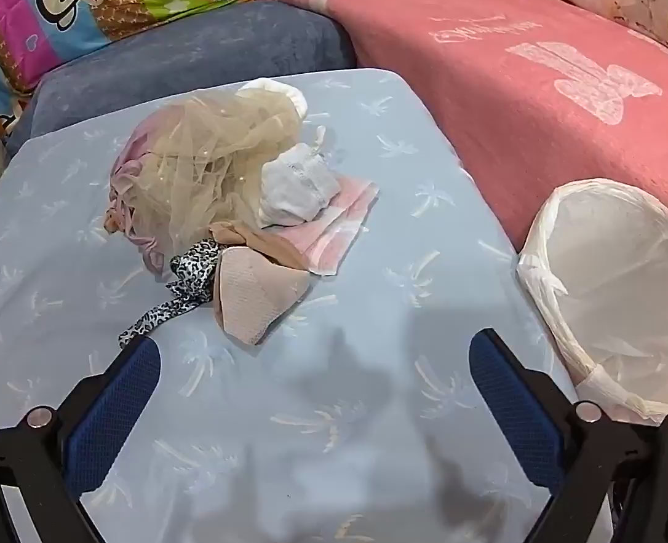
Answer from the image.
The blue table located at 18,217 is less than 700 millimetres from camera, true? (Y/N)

Y

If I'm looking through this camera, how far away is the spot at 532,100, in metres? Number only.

0.392

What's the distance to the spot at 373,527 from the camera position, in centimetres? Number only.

18.5

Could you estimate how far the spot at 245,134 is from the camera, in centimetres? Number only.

27.7

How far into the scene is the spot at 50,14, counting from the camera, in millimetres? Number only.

557

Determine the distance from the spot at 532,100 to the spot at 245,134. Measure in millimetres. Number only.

357

